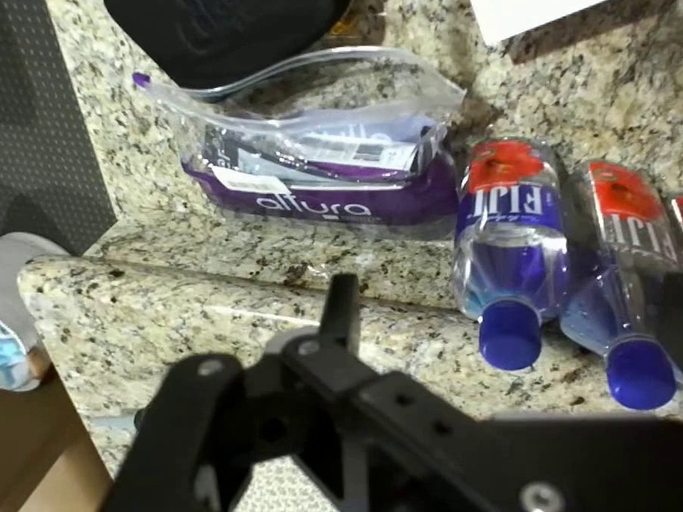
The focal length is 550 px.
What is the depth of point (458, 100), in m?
0.381
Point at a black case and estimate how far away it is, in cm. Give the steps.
Pixel: (224, 20)
Edge pixels: (121, 28), (331, 28)
Size in pixels = 331 - 121 = 210 px
Real size: about 13.0 cm
Depth = focal length * real size / size in pixels = 550 * 13.0 / 210 = 34.0 cm
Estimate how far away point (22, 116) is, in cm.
153.8
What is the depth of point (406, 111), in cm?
39.0
